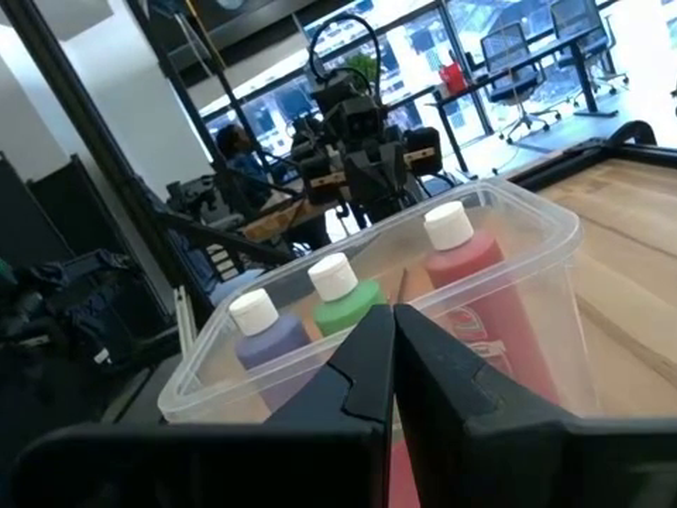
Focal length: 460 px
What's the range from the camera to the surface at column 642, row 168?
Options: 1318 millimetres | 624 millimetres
624 millimetres
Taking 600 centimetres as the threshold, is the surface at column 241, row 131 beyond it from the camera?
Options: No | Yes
No
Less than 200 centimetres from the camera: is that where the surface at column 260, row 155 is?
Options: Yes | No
No
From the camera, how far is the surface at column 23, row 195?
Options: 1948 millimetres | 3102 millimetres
3102 millimetres
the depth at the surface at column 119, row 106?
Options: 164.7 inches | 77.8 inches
164.7 inches
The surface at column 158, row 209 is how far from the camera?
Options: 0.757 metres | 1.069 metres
0.757 metres
